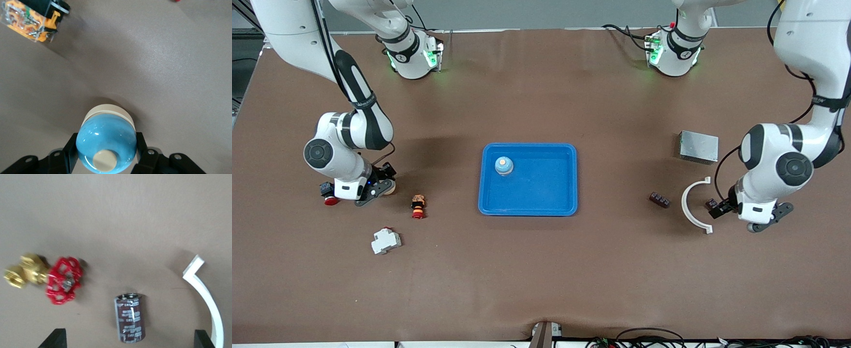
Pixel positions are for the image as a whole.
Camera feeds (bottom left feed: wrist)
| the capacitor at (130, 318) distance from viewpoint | 8.8 inches |
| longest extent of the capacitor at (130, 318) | 2.1 inches |
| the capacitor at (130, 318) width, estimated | 1.1 inches |
